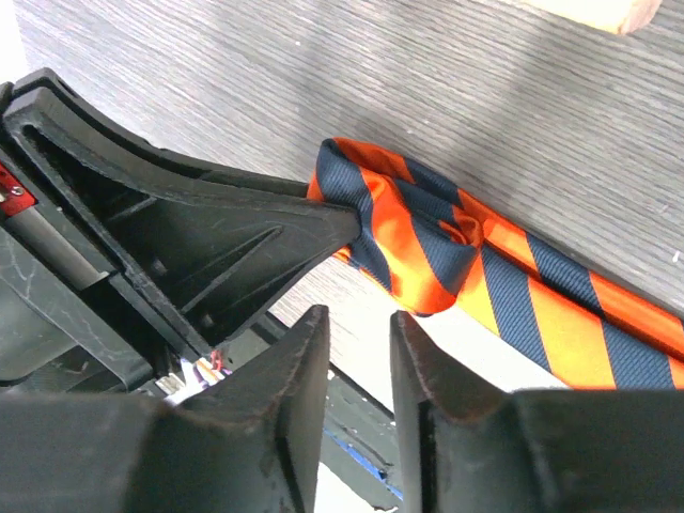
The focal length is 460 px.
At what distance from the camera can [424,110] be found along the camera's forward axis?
0.603 feet

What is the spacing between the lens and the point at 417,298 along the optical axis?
0.592 ft

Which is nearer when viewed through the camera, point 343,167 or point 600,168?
point 600,168

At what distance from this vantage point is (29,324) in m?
0.143

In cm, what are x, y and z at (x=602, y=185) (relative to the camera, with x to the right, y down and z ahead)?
(8.9, -2.4, 15.2)

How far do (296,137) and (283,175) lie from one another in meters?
0.026

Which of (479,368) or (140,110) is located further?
(140,110)

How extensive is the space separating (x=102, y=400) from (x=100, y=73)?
360 millimetres

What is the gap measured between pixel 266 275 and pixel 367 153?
66mm

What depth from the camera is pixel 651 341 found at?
158 millimetres

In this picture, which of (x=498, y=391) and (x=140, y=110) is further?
(x=140, y=110)

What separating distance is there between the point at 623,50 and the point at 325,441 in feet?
1.003

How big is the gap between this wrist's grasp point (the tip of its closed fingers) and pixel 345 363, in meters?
0.151

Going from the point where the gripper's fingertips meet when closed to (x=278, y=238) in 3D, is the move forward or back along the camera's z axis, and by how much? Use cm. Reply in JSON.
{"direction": "forward", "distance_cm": 3.1}

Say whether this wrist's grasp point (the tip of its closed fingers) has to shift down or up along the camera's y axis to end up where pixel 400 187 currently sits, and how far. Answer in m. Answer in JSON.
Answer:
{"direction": "up", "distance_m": 0.048}

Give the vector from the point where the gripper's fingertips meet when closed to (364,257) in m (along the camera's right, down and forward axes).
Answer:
(0.005, -0.020, 0.051)

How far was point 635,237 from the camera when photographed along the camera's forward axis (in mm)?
152

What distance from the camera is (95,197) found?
14.1 cm

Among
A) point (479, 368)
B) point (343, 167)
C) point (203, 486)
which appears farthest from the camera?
point (479, 368)

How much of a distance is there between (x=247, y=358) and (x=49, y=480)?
0.332 m

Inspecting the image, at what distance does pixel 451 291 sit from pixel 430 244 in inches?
0.86

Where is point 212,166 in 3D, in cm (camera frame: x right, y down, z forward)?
(-5.1, -3.5, 18.4)

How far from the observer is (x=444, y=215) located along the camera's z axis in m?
0.184

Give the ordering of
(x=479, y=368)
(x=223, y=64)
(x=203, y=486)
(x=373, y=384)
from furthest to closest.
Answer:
(x=373, y=384) > (x=223, y=64) > (x=479, y=368) > (x=203, y=486)

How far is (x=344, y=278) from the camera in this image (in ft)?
0.847

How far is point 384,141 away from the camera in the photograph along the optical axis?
20.2cm

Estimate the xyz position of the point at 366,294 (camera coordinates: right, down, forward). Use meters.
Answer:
(0.014, 0.021, 0.253)
